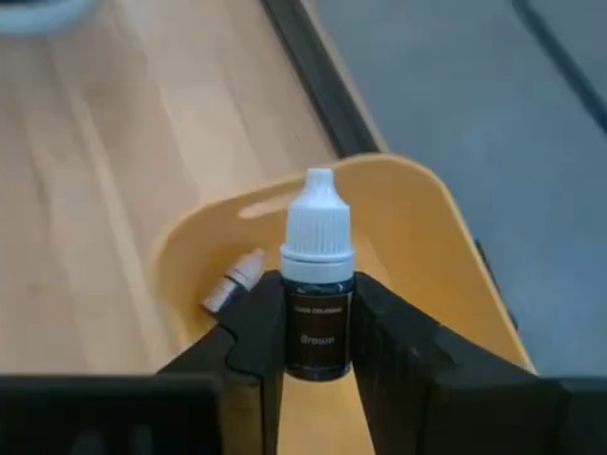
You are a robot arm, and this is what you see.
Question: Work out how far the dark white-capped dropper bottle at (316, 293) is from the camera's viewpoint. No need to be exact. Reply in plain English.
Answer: Approximately 9 centimetres.

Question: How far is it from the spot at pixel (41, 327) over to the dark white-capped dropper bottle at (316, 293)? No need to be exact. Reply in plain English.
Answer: Just about 21 centimetres.

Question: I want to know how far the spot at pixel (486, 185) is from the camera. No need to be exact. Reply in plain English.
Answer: That's 126 centimetres.

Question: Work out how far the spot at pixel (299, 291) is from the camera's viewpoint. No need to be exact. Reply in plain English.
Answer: Around 9 centimetres.

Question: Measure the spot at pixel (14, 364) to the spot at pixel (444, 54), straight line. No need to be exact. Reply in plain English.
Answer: I get 145 centimetres.

